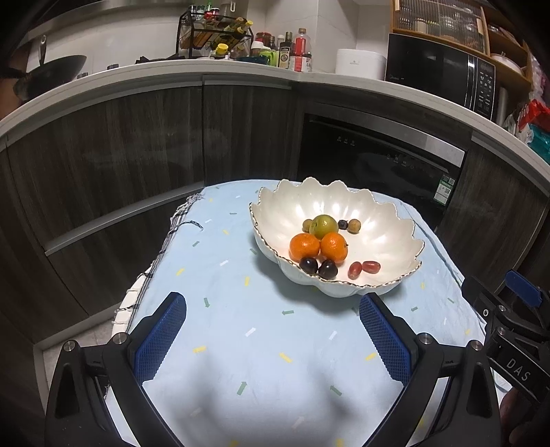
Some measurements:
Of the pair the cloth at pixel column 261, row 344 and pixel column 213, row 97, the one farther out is pixel column 213, row 97.
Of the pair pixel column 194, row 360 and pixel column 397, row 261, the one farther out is pixel column 397, row 261.
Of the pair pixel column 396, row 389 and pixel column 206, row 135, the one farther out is pixel column 206, row 135.
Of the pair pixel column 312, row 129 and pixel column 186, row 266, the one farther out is pixel column 312, row 129.
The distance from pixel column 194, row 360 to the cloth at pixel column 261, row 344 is 7.6 cm.
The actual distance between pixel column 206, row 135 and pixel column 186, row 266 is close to 43.6 cm.
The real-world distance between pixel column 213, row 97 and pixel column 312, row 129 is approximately 38.3 cm.
